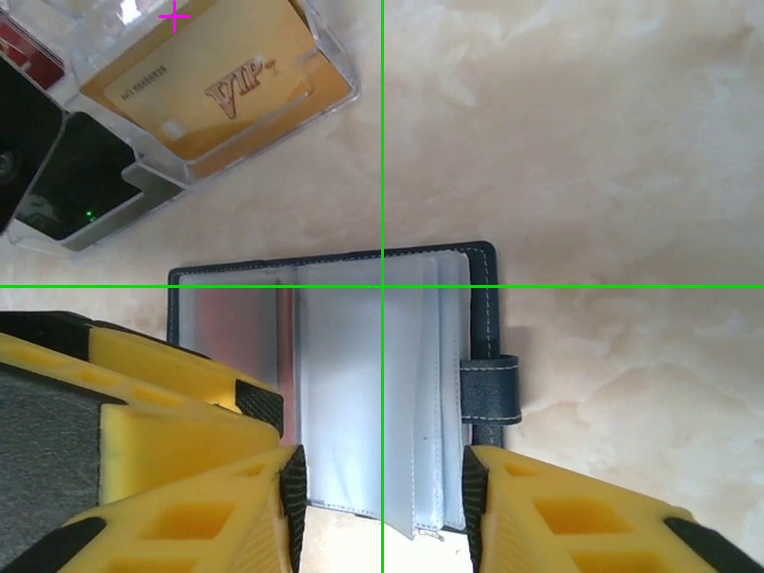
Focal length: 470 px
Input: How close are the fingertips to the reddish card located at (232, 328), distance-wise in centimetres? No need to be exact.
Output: 13 centimetres
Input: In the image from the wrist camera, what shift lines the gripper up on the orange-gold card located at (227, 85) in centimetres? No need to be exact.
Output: left by 6 centimetres, then up by 7 centimetres
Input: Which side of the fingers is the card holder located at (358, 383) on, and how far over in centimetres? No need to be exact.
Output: left by 1 centimetre
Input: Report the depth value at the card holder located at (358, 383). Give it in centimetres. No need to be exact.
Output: 18 centimetres
